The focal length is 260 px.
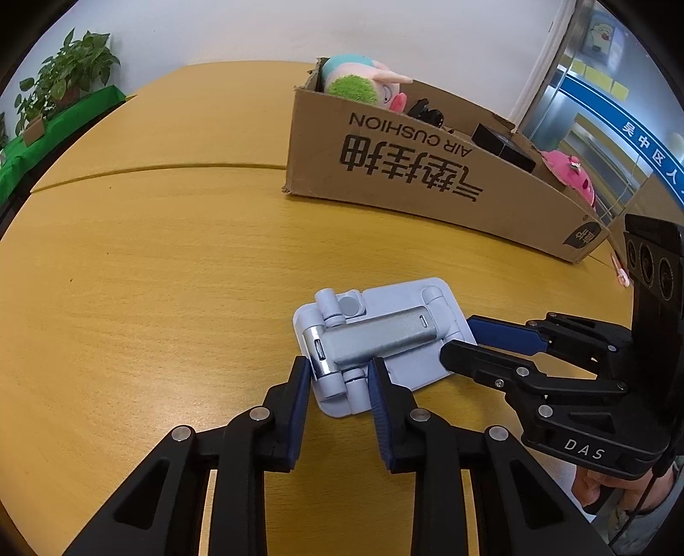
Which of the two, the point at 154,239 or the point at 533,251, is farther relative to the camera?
the point at 533,251

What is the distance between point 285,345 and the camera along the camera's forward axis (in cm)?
14.3

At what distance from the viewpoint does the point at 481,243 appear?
9.27 inches

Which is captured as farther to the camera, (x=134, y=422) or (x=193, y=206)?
(x=193, y=206)

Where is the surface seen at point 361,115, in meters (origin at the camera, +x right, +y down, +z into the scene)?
(0.016, -0.120, 0.146)

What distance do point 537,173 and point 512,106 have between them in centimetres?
78.0

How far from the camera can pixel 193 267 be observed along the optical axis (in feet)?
0.511

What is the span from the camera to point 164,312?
0.444 ft

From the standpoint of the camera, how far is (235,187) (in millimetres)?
205

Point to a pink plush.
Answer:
(569, 175)

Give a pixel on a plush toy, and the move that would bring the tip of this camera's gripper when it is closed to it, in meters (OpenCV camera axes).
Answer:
(355, 81), offset (0.020, -0.275, 0.094)

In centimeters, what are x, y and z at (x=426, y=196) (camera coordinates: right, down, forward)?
(7.7, -8.5, 20.6)

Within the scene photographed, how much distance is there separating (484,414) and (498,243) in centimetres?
18.9

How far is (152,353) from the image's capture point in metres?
0.121

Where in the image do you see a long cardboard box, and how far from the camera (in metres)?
(406, 171), 0.185 metres

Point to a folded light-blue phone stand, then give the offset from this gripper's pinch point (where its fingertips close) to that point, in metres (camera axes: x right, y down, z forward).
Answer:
[385, 338], offset (0.024, -0.013, -0.001)

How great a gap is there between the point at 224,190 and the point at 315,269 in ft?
0.375

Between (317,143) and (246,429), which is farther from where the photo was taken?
(317,143)

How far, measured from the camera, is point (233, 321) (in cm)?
14.3

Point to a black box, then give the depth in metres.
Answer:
(505,148), 0.344 metres

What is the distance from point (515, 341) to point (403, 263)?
0.332 feet

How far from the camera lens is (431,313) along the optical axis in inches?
5.85

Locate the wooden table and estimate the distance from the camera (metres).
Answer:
(171, 278), 0.148 metres
